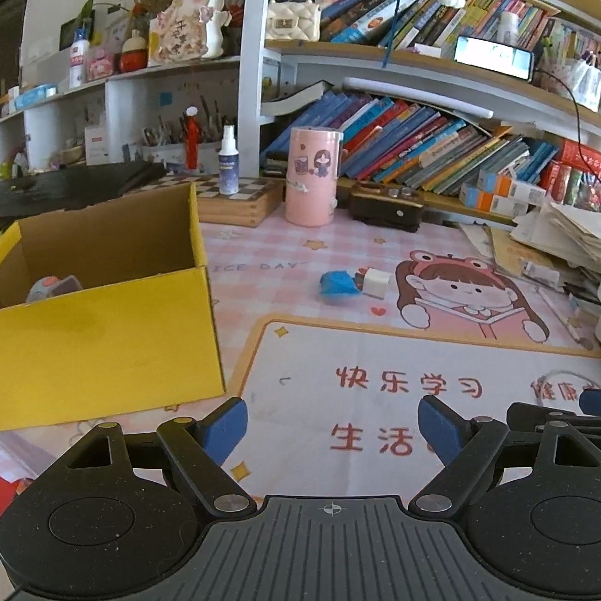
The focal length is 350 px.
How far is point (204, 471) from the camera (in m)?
0.069
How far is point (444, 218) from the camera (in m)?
0.668
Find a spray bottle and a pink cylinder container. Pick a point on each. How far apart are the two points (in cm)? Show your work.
Spray bottle: at (229, 162), depth ~ 49.5 cm
Pink cylinder container: at (313, 178), depth ~ 50.9 cm
Offset in the image plane ~ 13.9 cm
Depth offset = 50.9 - 49.5 = 1.4 cm
Total distance = sqrt(offset in the image plane**2 + depth offset**2) = sqrt(13.9**2 + 1.4**2) = 14.0 cm
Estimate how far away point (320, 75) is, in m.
0.705
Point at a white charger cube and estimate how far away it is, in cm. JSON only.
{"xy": [375, 282], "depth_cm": 39.3}
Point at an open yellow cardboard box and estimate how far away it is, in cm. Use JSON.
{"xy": [97, 342], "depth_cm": 18.8}
